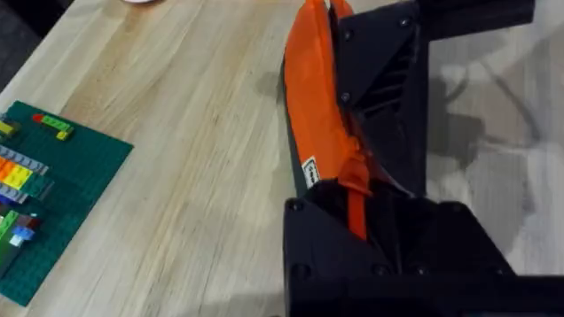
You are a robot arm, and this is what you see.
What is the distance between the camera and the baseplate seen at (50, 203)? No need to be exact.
30 centimeters.

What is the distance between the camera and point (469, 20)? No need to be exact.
18 centimeters.

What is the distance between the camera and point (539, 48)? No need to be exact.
34 centimeters.

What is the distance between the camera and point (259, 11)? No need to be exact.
39 centimeters.

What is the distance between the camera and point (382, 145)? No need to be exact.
17 centimeters.

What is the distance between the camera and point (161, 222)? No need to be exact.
29 centimeters.

